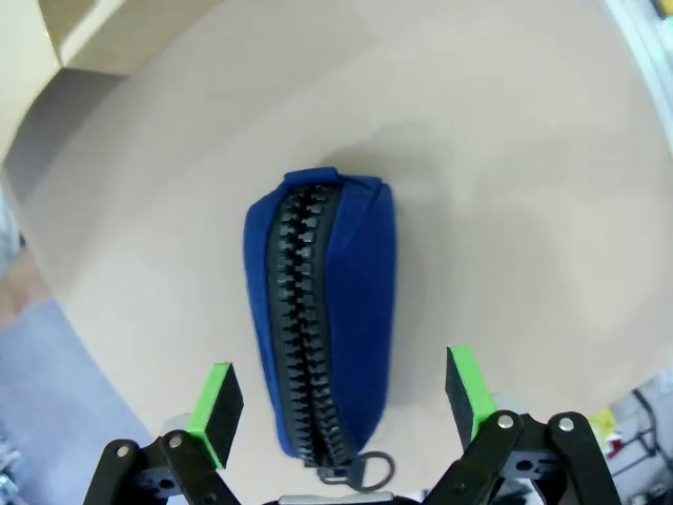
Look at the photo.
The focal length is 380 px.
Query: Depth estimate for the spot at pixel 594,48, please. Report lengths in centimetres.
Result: 21.6
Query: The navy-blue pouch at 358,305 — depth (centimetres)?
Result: 21.9
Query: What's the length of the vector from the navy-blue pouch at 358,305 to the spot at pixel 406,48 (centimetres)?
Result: 18.1
